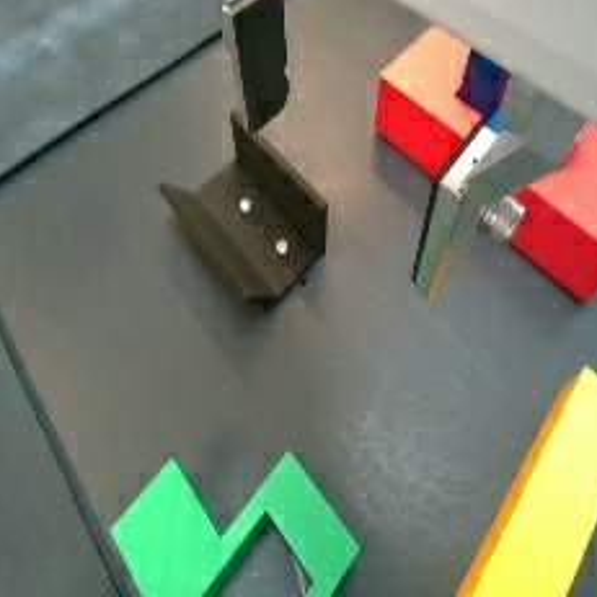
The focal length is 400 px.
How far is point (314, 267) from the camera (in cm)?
35.2
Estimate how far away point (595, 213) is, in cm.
30.8
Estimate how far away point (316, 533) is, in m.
0.235
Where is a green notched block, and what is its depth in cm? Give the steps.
Location: (169, 544)
Edge pixels: (115, 524), (342, 524)
Size in pixels = 342 - 115 = 227 px
Real size ≈ 13.4 cm
Depth = focal length · real size / size in pixels = 400 · 13.4 / 227 = 23.6 cm
